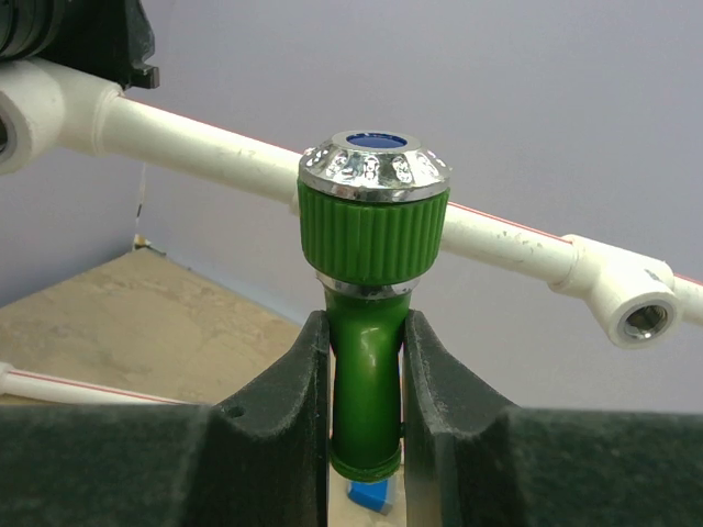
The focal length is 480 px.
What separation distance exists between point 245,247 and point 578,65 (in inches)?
21.34

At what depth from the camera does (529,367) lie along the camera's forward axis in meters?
0.697

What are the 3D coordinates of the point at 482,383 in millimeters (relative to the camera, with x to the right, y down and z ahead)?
(25, 23, 89)

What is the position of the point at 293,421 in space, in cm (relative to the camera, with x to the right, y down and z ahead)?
(-0.9, 2.4, 7.2)

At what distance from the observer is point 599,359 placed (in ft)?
2.155

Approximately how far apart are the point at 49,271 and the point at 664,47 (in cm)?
84.3

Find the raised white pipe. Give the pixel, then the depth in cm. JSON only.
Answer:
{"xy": [514, 237], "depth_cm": 23.9}

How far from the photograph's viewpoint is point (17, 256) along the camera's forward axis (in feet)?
2.112

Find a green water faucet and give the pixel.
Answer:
(369, 362)

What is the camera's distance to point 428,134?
630 millimetres

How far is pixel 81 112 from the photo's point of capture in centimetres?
20.0

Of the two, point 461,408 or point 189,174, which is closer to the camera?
point 461,408

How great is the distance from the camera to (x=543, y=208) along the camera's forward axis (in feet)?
2.006

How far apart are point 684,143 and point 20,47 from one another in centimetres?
62.1

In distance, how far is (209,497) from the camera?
44mm

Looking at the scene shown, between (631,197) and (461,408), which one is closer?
(461,408)

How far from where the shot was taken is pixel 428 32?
1.918 feet

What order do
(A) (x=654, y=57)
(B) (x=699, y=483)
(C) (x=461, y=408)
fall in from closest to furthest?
(B) (x=699, y=483) → (C) (x=461, y=408) → (A) (x=654, y=57)

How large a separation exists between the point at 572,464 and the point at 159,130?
21.5 cm
